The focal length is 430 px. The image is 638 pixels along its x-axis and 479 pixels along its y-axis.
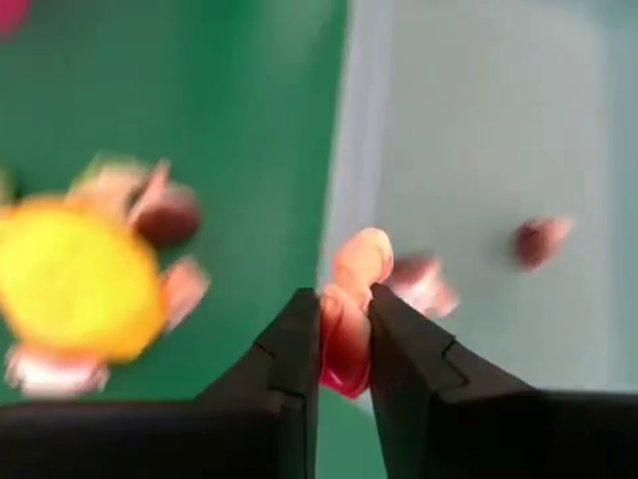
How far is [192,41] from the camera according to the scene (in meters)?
0.224

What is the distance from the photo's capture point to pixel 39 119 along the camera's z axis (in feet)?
0.633

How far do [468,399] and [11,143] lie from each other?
0.217 meters

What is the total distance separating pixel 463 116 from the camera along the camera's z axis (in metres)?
0.272

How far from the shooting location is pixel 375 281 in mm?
113

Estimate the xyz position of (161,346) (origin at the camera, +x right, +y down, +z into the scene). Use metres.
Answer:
(-0.073, 0.049, 0.195)

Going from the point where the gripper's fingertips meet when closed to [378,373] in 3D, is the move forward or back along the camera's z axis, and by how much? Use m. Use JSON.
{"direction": "back", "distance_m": 0.024}

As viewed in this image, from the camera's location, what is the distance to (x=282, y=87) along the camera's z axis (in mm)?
236

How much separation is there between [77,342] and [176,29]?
0.542ft

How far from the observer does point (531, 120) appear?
28.6cm

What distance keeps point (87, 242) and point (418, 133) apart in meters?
0.188

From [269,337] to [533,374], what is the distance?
22.0 centimetres

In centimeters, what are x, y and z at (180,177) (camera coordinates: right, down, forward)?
(-6.9, -3.1, 21.1)

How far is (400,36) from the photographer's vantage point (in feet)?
0.874

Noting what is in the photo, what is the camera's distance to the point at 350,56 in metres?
0.252

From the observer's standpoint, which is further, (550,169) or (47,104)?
(550,169)

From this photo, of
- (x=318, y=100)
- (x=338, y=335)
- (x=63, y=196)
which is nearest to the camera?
(x=338, y=335)

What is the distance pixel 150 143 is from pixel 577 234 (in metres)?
0.254

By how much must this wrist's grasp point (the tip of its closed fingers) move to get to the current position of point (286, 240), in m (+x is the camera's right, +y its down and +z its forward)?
(-0.019, -0.019, 0.113)

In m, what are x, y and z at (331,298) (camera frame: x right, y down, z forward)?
(0.003, 0.014, 0.101)

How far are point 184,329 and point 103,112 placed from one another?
4.41 inches

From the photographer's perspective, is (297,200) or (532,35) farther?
(532,35)

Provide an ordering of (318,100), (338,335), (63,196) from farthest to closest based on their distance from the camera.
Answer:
(318,100), (63,196), (338,335)

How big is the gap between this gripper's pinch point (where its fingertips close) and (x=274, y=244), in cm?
11.5

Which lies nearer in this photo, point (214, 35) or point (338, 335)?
point (338, 335)

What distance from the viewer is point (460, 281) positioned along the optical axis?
0.811 feet

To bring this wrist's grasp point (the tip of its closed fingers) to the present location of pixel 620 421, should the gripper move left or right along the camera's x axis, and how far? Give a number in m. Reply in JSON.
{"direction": "right", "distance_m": 0.022}
